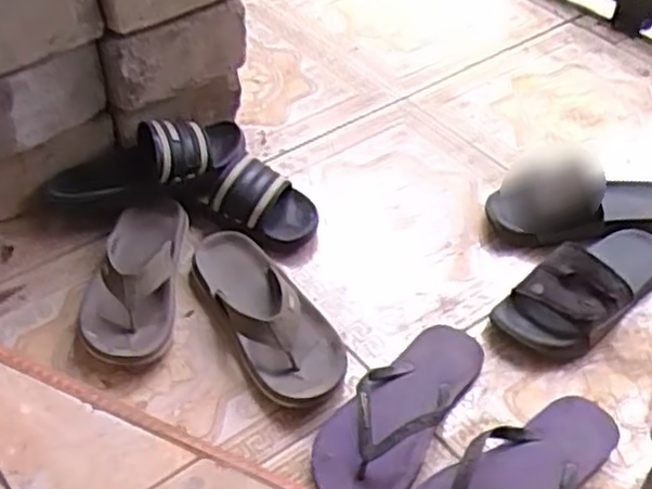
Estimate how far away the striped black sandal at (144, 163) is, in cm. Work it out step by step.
Edge pixels: (44, 187), (243, 134)
Physical span ≈ 27.2 cm
Apparent span = √((243 - 44)² + (187 - 134)²) = 206 px
Focal length ≈ 780 px
Depth = focal length · physical span / apparent span = 780 · 27.2 / 206 = 103.0 cm
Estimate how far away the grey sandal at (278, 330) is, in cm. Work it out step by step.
Edge pixels: (201, 239), (327, 397)
Physical span ≈ 23.7 cm
Apparent span = √((327 - 201)² + (397 - 239)²) = 202 px
Depth = focal length · physical span / apparent span = 780 · 23.7 / 202 = 91.5 cm
